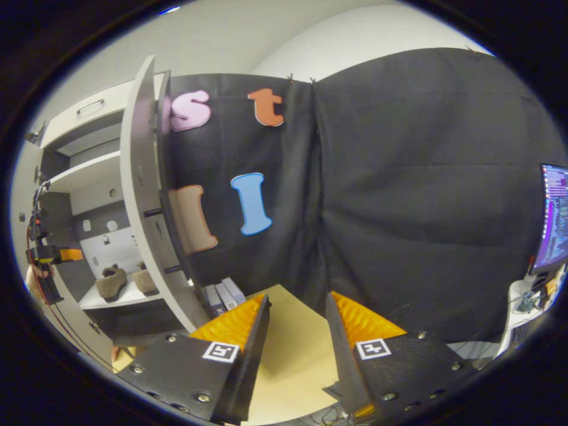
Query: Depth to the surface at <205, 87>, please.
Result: Approx. 69.8 cm.
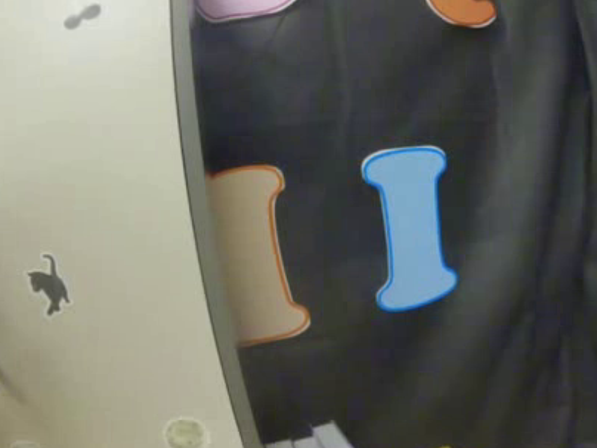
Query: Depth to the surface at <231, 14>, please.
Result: Approx. 72.4 cm.
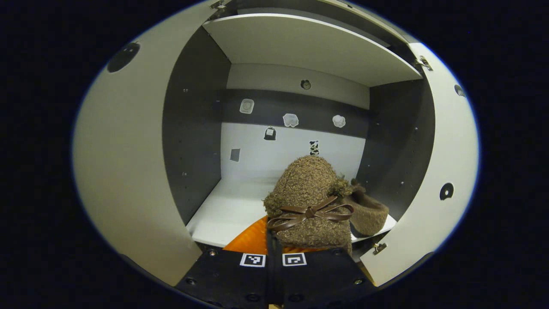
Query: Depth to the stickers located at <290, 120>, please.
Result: Approx. 38.4 cm.
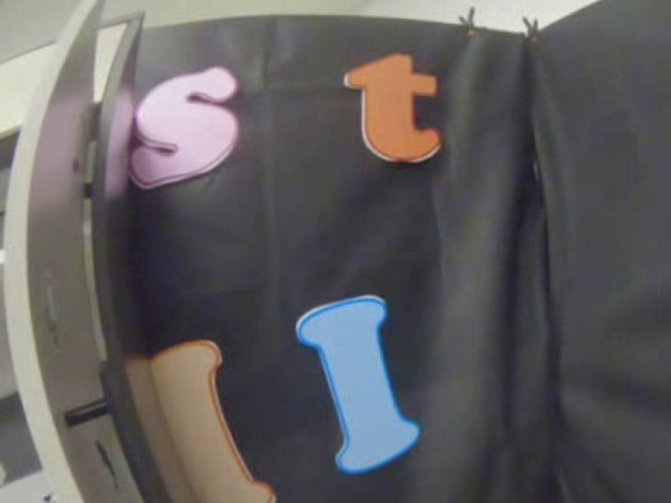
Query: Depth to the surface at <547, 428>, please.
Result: Approx. 96.7 cm.
